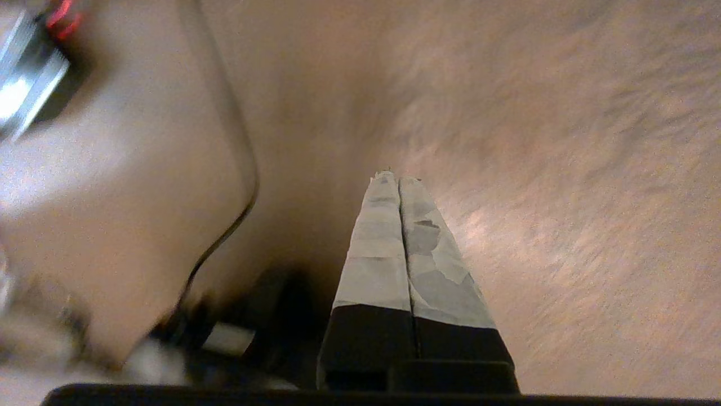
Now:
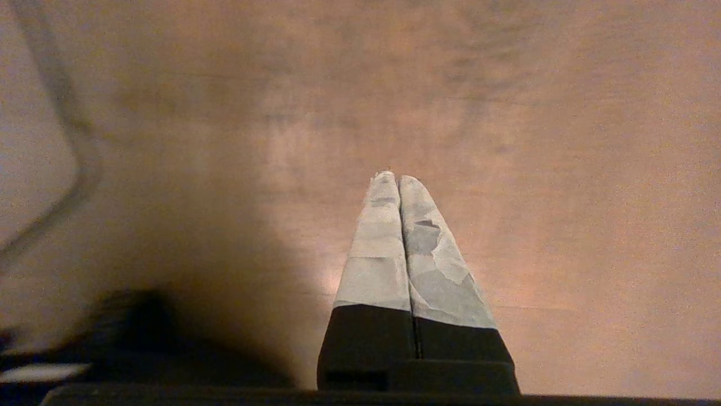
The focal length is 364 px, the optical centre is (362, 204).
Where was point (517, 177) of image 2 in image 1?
[673, 220]
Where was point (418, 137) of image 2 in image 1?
[557, 169]
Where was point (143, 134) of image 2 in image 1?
[293, 146]
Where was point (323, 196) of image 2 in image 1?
[447, 214]
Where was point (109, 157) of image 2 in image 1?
[267, 162]
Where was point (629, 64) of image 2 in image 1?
out of view
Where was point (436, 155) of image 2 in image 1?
[575, 189]
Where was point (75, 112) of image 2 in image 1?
[242, 125]
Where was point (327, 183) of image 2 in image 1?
[453, 203]
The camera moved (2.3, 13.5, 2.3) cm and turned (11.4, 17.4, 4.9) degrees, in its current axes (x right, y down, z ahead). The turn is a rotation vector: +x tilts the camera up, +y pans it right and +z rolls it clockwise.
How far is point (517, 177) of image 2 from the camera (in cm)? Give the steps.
Match in image 1: (673, 220)
Lens distortion: small
With the camera's turn undone = (673, 220) rotated by (-11.4, -17.4, -4.9) degrees = (524, 267)
Shift in y = 267 - 177 = 90 px
Pixels from centre = 267 - 204 = 63 px
Depth = (focal length × move down - pixels from centre × move ahead) / shift = (364 × 13.5 - 63 × 2.3) / 90 = (4914 - 144.9) / 90 = 4769.1 / 90 = 53.0 cm
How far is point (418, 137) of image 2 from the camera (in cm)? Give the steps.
Match in image 1: (557, 169)
Lens distortion: small
With the camera's turn undone = (557, 169) rotated by (-11.4, -17.4, -4.9) degrees = (431, 232)
Shift in y = 232 - 137 = 95 px
Pixels from centre = 232 - 204 = 28 px
Depth = (focal length × move down - pixels from centre × move ahead) / shift = (364 × 13.5 - 28 × 2.3) / 95 = (4914 - 64.4) / 95 = 4849.6 / 95 = 51.0 cm
